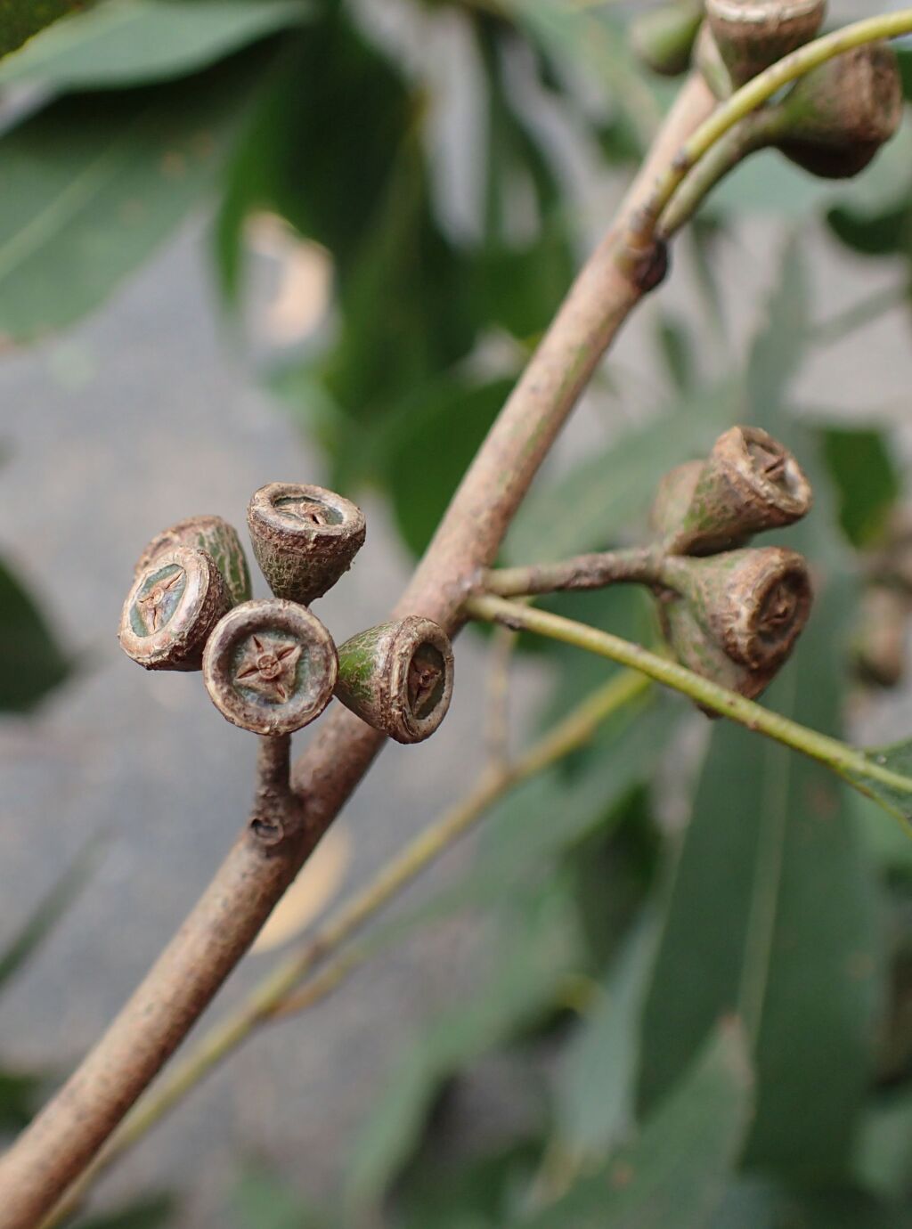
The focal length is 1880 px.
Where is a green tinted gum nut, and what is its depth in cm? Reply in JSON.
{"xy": [730, 494], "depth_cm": 9.8}
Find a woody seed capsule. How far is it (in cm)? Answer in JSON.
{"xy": [269, 666], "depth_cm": 8.7}
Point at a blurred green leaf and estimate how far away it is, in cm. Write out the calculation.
Pixel: (781, 862)
Opposite edges: (773, 1171), (795, 249)
Apparent size = √((795 − 773)² + (1171 − 249)²) = 922 px
Real size ≈ 8.7 cm
Depth = focal length × real size ÷ apparent size = 1880 × 8.7 ÷ 922 = 17.7 cm
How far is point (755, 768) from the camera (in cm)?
18.0
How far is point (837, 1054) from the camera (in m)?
0.175
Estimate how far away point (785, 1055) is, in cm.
17.7
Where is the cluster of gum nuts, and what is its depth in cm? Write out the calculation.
Pixel: (283, 627)
Opposite edges: (141, 556), (448, 698)
Apparent size = √((448 − 141)² + (698 − 556)²) = 338 px
Real size ≈ 1.6 cm
Depth = focal length × real size ÷ apparent size = 1880 × 1.6 ÷ 338 = 8.9 cm
